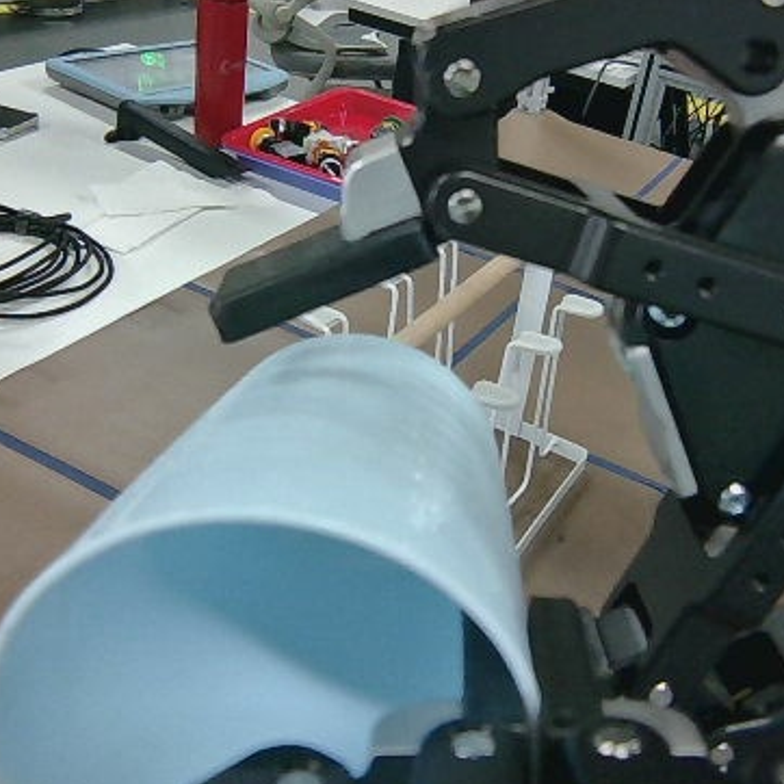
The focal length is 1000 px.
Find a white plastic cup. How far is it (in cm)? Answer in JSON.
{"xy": [269, 592], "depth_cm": 18.1}
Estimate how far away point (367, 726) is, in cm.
11.7
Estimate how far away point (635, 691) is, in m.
0.175
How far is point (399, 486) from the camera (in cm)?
14.2
